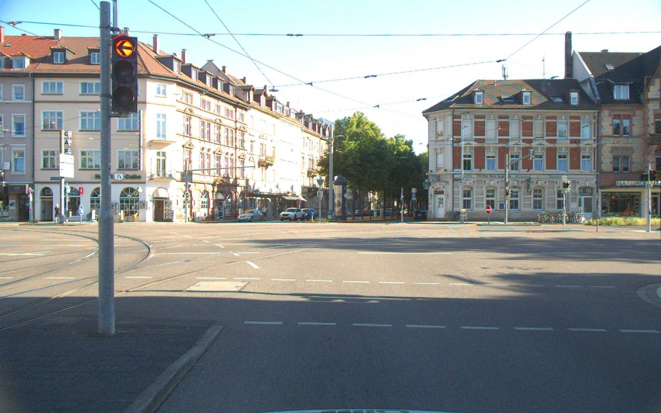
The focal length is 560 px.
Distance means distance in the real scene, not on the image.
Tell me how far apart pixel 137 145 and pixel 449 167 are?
32292 mm

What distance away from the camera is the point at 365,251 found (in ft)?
56.5

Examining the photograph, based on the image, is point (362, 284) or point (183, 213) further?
point (183, 213)

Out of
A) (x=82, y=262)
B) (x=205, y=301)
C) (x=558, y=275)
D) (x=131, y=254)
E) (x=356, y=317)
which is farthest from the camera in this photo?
(x=131, y=254)

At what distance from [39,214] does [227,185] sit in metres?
21.9

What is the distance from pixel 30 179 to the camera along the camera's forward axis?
187ft

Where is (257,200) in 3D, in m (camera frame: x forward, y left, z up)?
(79.41, 11.25, 0.33)

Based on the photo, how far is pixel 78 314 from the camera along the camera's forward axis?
284 inches

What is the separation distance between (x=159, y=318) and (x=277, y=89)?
28.7m

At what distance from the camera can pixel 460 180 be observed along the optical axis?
57857 millimetres

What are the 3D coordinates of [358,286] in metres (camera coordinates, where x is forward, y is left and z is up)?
(10.07, -0.42, -1.44)

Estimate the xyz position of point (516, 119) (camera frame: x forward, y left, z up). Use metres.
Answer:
(58.14, -18.86, 8.37)

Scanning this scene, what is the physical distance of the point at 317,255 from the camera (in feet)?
51.6

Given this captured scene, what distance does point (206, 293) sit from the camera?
345 inches

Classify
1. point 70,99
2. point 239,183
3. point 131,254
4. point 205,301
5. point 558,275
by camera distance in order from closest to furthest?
point 205,301 < point 558,275 < point 131,254 < point 70,99 < point 239,183

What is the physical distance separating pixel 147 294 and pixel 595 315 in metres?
6.68

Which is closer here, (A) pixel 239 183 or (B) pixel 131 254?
(B) pixel 131 254

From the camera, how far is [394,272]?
12.2 metres

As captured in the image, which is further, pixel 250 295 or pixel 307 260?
pixel 307 260

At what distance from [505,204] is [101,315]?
4961 cm

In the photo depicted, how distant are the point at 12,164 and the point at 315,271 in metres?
55.8

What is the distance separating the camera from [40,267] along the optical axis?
12580mm

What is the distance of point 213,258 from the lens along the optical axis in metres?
14.5
